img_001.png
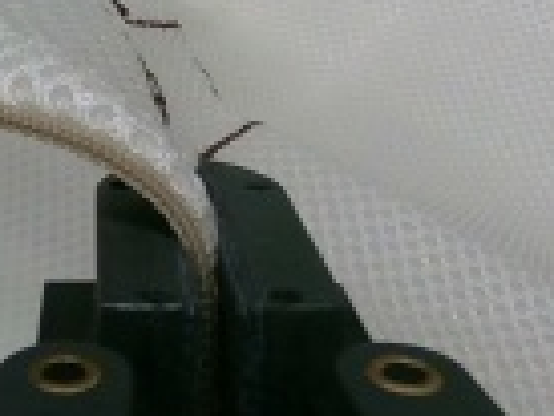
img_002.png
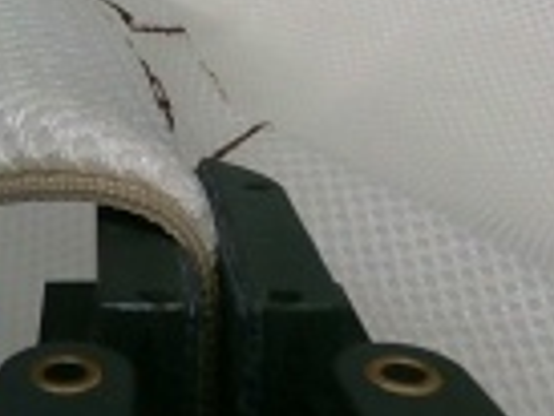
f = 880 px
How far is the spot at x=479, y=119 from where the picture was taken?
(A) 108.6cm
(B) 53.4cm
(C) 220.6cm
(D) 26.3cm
(D) 26.3cm
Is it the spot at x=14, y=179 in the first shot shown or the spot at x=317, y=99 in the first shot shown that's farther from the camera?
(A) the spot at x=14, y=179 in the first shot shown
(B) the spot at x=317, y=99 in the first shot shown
(B) the spot at x=317, y=99 in the first shot shown
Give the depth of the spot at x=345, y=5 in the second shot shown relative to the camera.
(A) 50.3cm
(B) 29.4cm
(B) 29.4cm
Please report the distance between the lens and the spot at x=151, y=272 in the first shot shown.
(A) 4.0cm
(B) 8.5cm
(B) 8.5cm
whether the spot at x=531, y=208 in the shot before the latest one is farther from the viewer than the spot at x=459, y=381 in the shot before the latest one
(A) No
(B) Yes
(B) Yes
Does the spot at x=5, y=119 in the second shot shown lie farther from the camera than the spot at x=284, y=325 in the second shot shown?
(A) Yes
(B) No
(A) Yes
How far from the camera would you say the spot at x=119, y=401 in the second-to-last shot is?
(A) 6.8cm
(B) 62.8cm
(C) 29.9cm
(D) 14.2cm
(A) 6.8cm
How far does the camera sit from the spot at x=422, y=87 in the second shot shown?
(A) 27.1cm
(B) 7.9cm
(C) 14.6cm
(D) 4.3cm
(A) 27.1cm
